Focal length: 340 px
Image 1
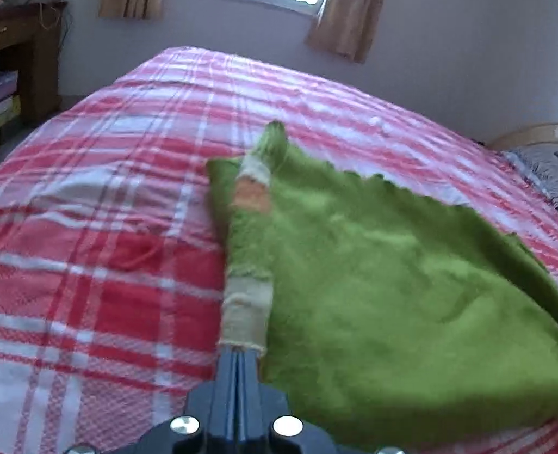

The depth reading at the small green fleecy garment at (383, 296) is 19.6 cm.
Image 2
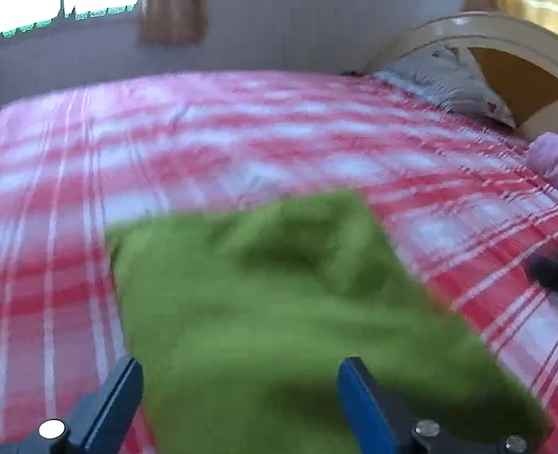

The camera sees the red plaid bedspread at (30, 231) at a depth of 27.2 cm.
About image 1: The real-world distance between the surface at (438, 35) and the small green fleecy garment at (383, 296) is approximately 234.9 cm.
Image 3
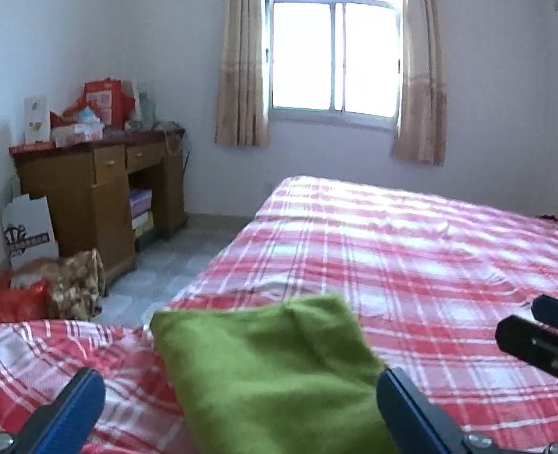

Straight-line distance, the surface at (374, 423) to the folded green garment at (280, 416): 7.4 cm.
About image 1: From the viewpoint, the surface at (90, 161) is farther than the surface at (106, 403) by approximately 14.5 cm.
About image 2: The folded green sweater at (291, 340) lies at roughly 15.6 cm from the camera.
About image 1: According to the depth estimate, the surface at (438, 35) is 180.3 cm from the camera.
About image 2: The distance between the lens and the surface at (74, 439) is 5.4 cm.
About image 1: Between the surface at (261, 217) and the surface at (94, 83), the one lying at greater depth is the surface at (94, 83).
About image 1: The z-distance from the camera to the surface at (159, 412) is 11.0 cm.
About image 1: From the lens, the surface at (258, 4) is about 166.8 cm away.
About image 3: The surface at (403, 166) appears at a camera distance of 222.5 cm.
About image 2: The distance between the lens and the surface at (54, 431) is 5.4 cm.
